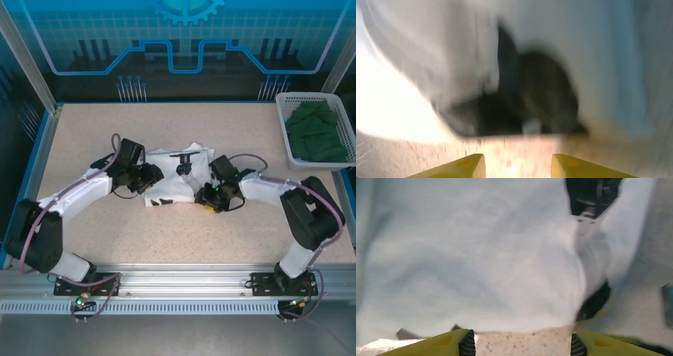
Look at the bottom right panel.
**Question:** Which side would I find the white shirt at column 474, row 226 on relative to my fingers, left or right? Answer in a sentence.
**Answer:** The answer is left.

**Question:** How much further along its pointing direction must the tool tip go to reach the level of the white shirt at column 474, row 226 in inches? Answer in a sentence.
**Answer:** The white shirt at column 474, row 226 is 4 in ahead.

